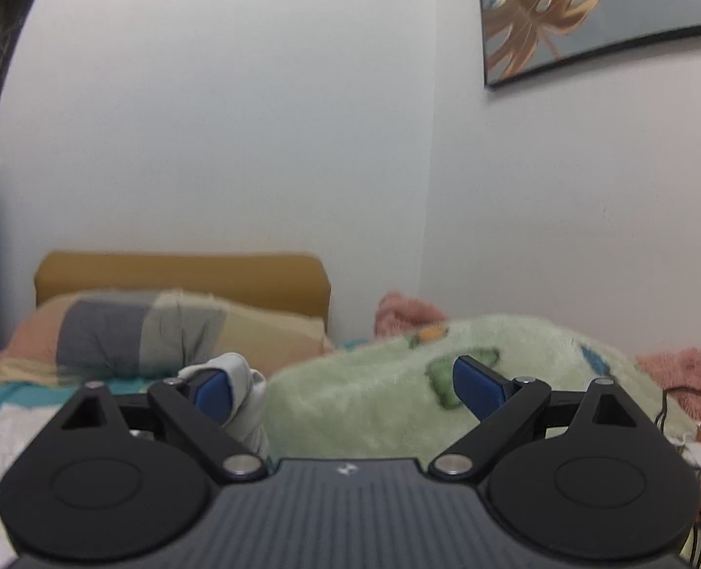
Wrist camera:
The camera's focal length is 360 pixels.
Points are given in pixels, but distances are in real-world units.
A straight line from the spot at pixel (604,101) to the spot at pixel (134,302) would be 108.1 cm long.
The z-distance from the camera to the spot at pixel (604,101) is 57.7 cm.
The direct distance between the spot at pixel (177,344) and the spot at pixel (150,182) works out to 58.3 cm.
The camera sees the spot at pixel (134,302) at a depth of 62.4 cm.
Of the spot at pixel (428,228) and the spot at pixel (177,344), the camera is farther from the spot at pixel (428,228).
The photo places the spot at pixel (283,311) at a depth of 97.3 cm.
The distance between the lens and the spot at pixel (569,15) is 57.6 cm.
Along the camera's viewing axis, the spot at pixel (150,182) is 90.5 cm out.
